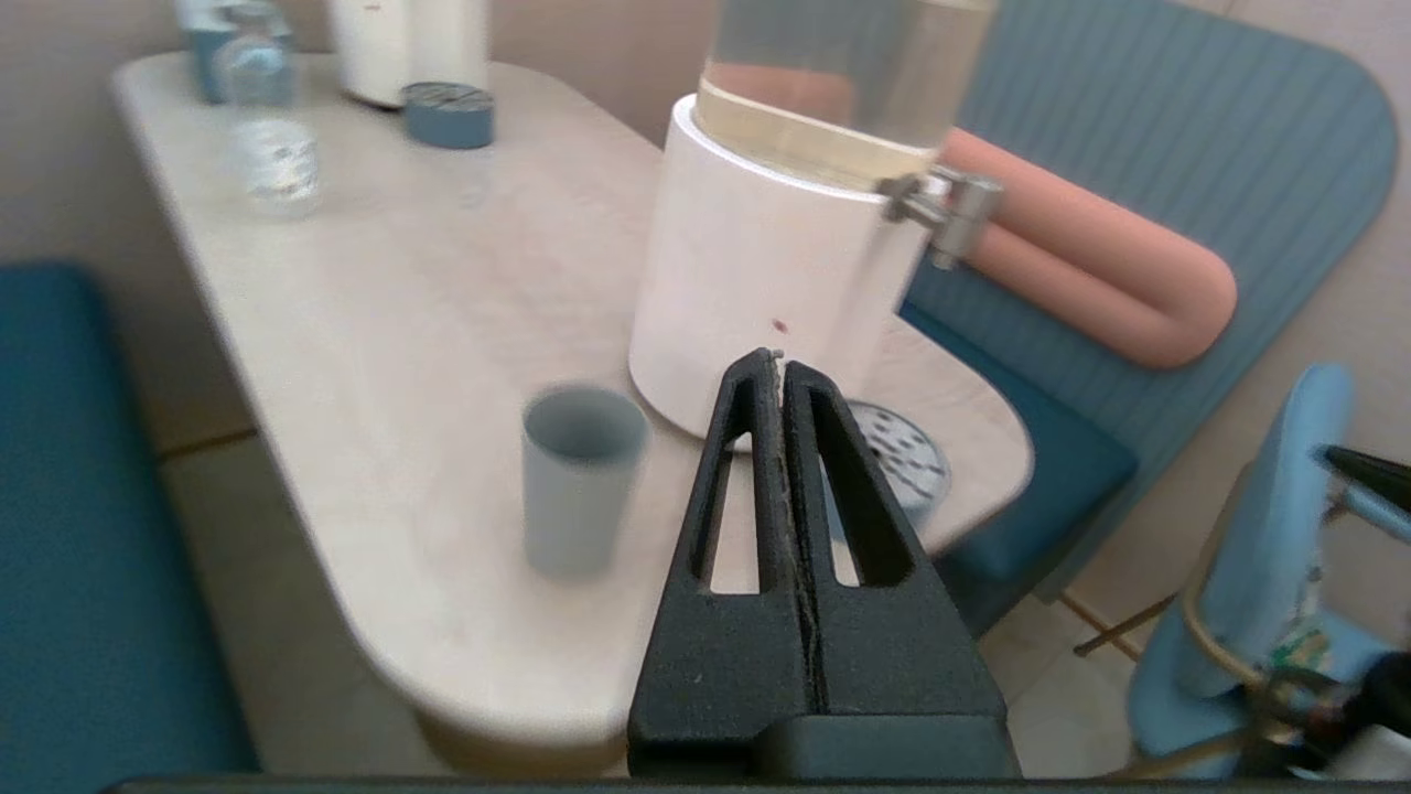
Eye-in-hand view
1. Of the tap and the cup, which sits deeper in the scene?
the tap
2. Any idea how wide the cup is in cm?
approximately 6.8 cm
